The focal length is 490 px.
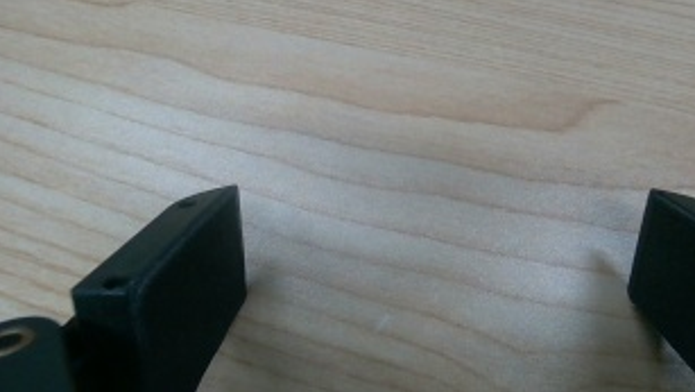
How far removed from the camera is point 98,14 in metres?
0.161

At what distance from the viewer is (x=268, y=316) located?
11.9 centimetres

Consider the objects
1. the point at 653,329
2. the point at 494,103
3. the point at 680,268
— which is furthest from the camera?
the point at 494,103

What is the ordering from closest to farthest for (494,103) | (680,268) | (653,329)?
(680,268) → (653,329) → (494,103)

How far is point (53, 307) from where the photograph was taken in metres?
0.127

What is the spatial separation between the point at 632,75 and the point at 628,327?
7.2 centimetres

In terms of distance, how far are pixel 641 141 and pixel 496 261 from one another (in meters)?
0.053

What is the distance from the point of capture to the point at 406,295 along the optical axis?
117 mm

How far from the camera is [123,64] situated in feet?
0.501

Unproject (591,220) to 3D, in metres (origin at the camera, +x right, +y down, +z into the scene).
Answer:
(0.062, 0.006, 0.119)

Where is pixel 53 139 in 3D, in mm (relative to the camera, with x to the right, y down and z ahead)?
(-82, -16, 145)

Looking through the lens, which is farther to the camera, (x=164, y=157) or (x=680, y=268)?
(x=164, y=157)

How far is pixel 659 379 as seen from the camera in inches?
4.10

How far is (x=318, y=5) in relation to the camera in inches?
6.10

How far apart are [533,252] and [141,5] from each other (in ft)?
0.460

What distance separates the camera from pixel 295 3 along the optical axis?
0.512 ft

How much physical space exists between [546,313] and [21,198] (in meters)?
0.139

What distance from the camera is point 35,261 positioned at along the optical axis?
13.2 centimetres

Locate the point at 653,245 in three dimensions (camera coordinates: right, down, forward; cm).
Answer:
(5.6, 0.9, 8.6)

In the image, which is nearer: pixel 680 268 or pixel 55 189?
pixel 680 268

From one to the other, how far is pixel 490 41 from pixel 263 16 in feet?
0.230

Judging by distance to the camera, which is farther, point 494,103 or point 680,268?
point 494,103

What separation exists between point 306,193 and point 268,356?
41mm
